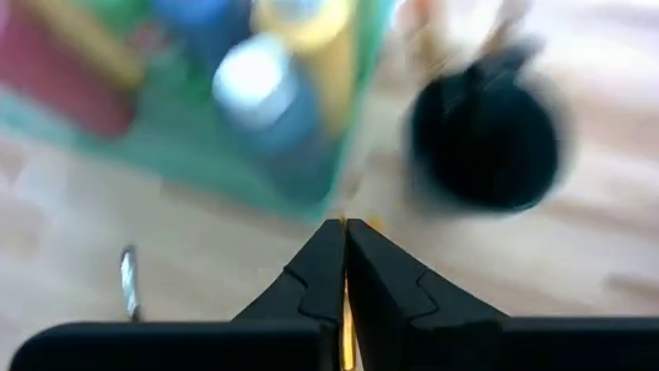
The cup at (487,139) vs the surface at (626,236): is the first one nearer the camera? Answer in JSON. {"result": true}
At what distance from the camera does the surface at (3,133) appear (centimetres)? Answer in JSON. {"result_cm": 34.9}
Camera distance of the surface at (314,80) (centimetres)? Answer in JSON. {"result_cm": 21.3}
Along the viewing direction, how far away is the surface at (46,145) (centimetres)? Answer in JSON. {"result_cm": 34.3}
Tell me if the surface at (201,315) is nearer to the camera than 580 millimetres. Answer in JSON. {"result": true}
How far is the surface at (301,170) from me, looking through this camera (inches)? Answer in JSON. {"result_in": 9.1}
